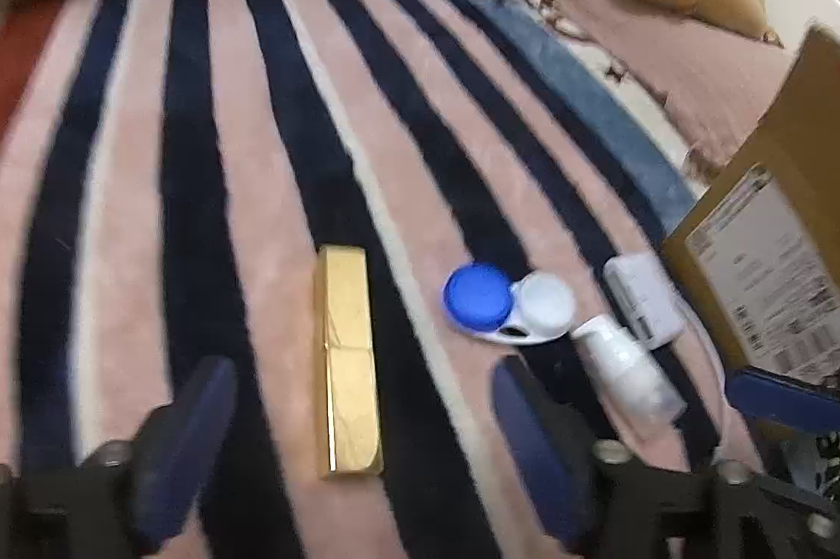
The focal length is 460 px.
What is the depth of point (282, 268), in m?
0.188
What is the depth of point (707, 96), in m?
0.307
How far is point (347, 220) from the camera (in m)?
0.210
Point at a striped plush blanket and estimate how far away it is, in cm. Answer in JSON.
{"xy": [126, 260], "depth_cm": 17.5}
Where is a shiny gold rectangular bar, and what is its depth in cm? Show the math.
Pixel: (345, 368)
Edge pixels: (316, 362), (374, 359)
Size in pixels = √((374 − 316)² + (362 − 359)²) = 58 px
Actual size ≈ 2.0 cm
Distance from the camera = focal length × actual size / size in pixels = 460 × 2.0 / 58 = 15.9 cm
